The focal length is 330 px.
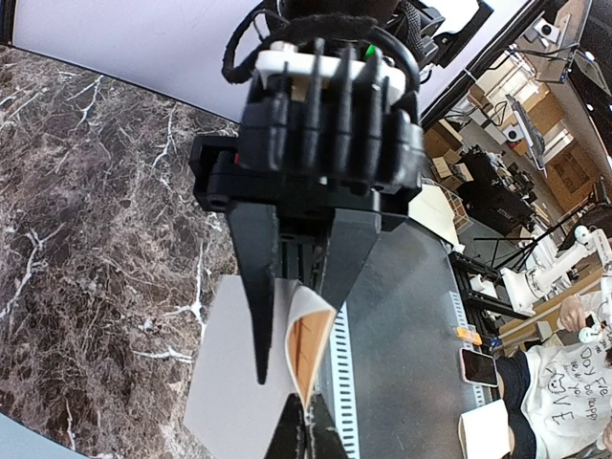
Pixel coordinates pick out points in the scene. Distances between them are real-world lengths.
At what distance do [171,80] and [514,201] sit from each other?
11.914 ft

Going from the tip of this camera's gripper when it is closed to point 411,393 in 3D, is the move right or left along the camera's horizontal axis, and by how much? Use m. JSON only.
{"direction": "right", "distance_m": 0.188}

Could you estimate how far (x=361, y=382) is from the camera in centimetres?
44.8

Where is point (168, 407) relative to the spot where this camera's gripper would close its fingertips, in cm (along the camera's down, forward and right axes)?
(13.8, 21.0, -14.3)

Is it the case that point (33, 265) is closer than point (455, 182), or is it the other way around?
point (33, 265)

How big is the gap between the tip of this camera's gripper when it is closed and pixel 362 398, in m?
0.402

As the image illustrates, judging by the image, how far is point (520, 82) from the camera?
3329 mm

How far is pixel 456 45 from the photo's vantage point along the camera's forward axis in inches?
14.05

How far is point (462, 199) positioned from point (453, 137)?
722 mm

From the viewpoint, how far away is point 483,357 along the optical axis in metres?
0.634

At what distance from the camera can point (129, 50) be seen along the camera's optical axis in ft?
1.793

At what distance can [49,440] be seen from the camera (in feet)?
0.691

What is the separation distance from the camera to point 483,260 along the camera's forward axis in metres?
2.765

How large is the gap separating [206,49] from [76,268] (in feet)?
1.585

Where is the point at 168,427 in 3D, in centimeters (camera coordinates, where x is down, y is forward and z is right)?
(21.0, 28.9, -13.8)

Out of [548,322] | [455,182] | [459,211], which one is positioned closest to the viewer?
[548,322]

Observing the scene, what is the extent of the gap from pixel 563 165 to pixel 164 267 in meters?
5.197

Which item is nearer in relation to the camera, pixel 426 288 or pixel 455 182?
pixel 426 288

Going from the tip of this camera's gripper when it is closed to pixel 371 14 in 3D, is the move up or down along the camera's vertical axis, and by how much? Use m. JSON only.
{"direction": "up", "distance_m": 0.151}

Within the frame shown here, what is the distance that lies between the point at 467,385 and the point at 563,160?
4.777 metres

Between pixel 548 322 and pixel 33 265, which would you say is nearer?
pixel 33 265

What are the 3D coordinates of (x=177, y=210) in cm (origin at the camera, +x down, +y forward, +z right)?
(-3.0, 45.9, -17.7)

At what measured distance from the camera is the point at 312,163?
7.6 centimetres

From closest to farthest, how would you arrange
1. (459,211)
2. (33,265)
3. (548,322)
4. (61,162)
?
(33,265), (61,162), (548,322), (459,211)

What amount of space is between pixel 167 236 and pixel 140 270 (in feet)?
0.219

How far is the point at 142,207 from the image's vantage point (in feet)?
1.407

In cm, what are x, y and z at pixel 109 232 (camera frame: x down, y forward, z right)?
(0.2, 38.0, -24.6)
